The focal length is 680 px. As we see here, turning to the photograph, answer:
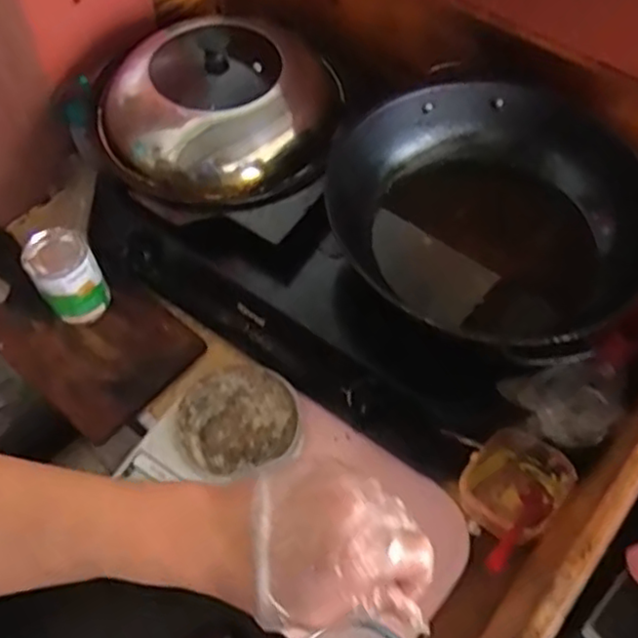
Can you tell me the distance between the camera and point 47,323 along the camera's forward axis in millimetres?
847

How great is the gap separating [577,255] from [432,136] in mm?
210

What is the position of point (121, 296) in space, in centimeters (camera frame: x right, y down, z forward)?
(-25.1, -2.9, 85.7)

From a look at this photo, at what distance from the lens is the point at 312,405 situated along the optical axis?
798 millimetres

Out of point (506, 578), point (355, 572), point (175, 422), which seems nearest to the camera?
point (355, 572)

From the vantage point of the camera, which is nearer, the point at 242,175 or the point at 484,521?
the point at 484,521

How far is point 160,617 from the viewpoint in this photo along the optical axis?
4.251ft

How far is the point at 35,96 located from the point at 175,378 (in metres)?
0.40

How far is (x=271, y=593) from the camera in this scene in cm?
34.8

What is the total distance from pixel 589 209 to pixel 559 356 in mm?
180

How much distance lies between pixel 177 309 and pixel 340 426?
0.26m

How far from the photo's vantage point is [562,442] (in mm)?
676

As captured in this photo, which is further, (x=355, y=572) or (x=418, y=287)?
(x=418, y=287)

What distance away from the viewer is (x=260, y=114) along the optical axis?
0.80 meters

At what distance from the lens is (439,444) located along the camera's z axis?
0.75 metres

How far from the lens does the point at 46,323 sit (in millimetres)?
847

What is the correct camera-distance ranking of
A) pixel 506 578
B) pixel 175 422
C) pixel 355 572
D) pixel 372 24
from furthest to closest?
pixel 372 24 → pixel 175 422 → pixel 506 578 → pixel 355 572

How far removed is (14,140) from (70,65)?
0.12m

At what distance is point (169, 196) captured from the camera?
0.77m

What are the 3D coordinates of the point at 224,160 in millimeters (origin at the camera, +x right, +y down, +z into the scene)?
(-114, -192, 817)

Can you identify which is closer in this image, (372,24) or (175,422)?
(175,422)

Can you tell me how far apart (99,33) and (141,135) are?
6.26 inches

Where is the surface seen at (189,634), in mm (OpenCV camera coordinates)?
(-249, 609, 1304)
